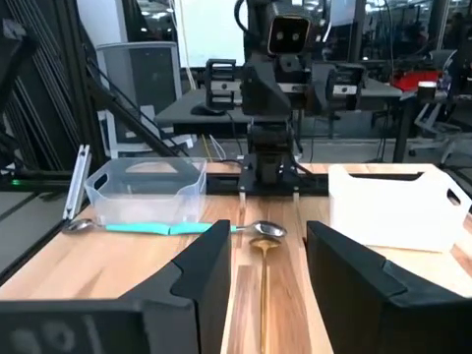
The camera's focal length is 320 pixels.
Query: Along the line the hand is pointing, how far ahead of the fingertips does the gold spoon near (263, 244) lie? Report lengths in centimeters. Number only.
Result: 33.4
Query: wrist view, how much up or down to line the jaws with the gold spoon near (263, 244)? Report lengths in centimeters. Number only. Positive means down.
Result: 21.9
